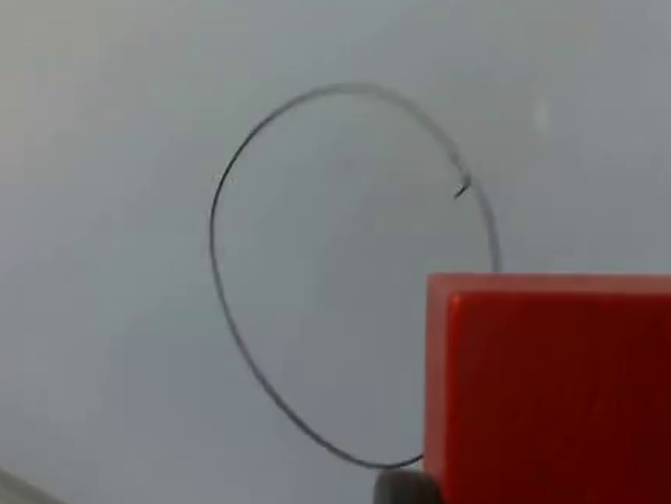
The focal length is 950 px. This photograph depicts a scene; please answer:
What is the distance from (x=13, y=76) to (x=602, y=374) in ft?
0.851

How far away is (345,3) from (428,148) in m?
0.053

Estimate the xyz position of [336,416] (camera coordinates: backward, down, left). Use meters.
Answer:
(-0.288, 0.050, 0.000)

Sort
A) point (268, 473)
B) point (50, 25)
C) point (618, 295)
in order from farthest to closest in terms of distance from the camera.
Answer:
point (50, 25), point (268, 473), point (618, 295)

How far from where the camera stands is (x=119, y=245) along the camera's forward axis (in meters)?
0.303

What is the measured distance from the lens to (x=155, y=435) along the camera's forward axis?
295mm

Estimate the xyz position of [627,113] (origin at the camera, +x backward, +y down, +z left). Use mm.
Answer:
(-290, -40, -85)

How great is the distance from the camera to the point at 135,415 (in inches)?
11.68

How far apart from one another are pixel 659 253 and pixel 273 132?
120 mm

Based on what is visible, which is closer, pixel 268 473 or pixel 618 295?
pixel 618 295

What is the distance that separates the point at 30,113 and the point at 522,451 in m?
0.249

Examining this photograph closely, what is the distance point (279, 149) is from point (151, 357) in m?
0.077

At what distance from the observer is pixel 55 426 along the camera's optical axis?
0.300 meters

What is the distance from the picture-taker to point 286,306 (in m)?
0.293

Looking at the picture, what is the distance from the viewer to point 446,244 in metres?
0.290

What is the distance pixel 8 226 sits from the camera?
30.8cm

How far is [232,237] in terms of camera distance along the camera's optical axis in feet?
0.977

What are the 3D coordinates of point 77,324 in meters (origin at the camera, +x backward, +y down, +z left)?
(-0.302, 0.023, 0.083)

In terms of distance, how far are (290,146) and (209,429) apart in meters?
0.092

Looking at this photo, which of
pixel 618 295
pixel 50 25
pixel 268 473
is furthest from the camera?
pixel 50 25

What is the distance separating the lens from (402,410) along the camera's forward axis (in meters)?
0.286

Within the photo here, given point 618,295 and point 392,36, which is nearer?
point 618,295

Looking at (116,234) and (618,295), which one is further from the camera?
(116,234)
